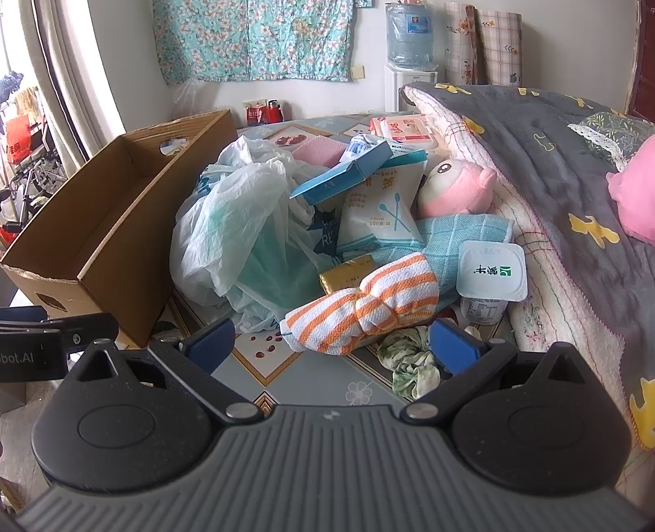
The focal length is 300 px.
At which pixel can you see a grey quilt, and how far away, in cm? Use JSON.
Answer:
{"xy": [553, 172], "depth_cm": 43.9}

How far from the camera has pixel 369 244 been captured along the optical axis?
1.110ft

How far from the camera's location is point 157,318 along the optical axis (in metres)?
0.287

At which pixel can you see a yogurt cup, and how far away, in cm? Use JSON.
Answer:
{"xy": [491, 274], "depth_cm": 25.2}

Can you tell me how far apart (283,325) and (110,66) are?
1.809 m

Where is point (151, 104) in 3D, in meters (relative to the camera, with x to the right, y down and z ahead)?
(-1.149, -0.925, 1.555)

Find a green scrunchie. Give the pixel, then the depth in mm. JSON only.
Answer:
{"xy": [409, 360], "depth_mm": 237}

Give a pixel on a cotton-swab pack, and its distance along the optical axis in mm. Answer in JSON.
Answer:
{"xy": [381, 209], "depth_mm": 349}

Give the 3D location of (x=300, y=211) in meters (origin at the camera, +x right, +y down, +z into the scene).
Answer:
(-0.030, -0.037, 0.293)

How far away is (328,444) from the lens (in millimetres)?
48

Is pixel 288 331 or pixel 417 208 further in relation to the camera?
pixel 417 208

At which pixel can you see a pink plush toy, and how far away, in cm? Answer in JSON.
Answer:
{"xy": [455, 188], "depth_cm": 33.0}

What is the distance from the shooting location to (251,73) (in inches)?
67.03

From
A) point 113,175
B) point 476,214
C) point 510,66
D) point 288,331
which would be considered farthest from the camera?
point 510,66

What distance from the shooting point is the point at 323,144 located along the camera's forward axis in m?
0.506

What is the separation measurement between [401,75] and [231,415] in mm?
1810

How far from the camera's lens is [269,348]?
0.881 ft

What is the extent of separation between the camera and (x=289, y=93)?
1825mm

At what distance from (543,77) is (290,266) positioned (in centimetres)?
232.0

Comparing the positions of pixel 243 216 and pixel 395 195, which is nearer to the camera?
pixel 243 216

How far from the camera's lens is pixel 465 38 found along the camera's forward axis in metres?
1.351

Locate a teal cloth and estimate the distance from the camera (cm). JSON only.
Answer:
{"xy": [459, 233], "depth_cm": 30.0}

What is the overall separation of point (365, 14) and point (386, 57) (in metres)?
0.315
